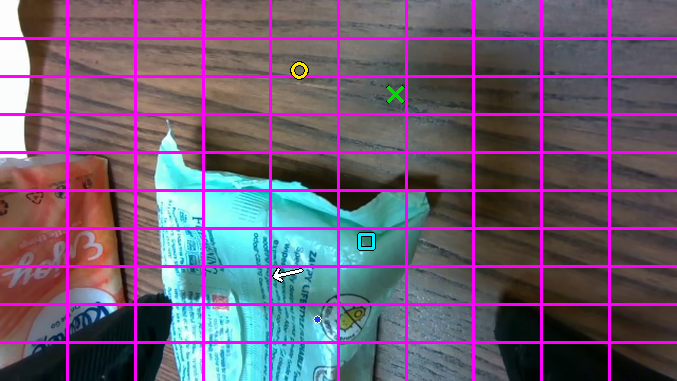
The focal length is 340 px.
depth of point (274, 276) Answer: 0.085 m
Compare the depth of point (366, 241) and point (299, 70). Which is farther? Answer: Point (299, 70)
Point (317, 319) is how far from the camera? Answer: 0.082 m
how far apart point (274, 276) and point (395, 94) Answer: 0.056 m
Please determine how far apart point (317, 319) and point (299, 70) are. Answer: 0.067 m
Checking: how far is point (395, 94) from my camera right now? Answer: 0.091 m
